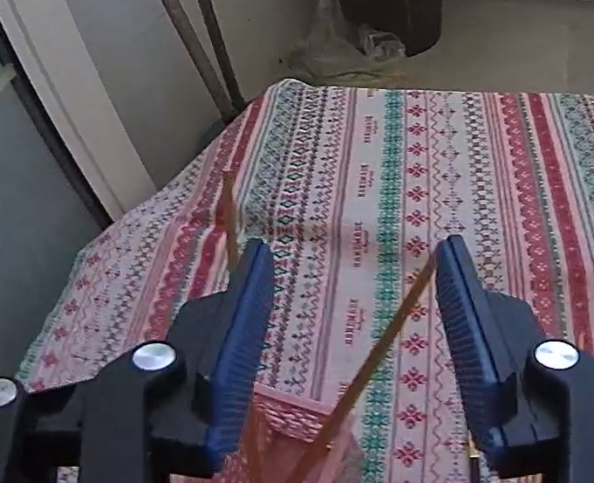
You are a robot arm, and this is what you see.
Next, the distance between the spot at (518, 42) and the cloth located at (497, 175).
69 centimetres
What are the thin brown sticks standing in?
A pink container
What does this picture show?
It shows a two-fingered gripper above a pink container with brown sticks, on a colourful patterned cloth.
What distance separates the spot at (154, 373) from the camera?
8 centimetres
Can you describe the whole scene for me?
A dark gripper with two blue-faced fingers reaches over a surface covered by a cloth with red, green and white patterned stripes. Between the fingers is a pink container with thin brown sticks standing in it. Behind the cloth there are a pale floor, some clear plastic and a dark object.
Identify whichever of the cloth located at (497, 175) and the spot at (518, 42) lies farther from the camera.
the spot at (518, 42)
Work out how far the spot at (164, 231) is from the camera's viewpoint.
51 centimetres
